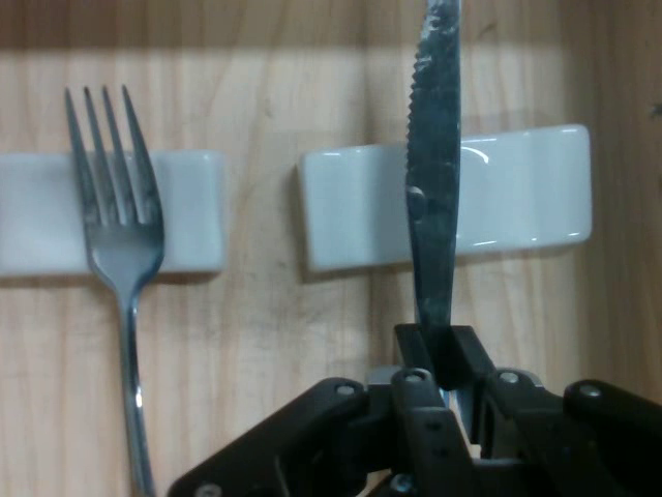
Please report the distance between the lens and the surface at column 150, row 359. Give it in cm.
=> About 23.1 centimeters.
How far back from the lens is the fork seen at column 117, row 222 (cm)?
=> About 21.3 centimeters.
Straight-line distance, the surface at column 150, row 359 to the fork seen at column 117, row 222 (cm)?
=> About 5.3 centimeters.
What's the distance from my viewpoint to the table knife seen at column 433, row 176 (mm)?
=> About 178 millimeters.
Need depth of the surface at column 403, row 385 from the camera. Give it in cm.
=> About 13.5 centimeters.
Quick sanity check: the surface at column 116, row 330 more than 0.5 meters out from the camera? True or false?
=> False.
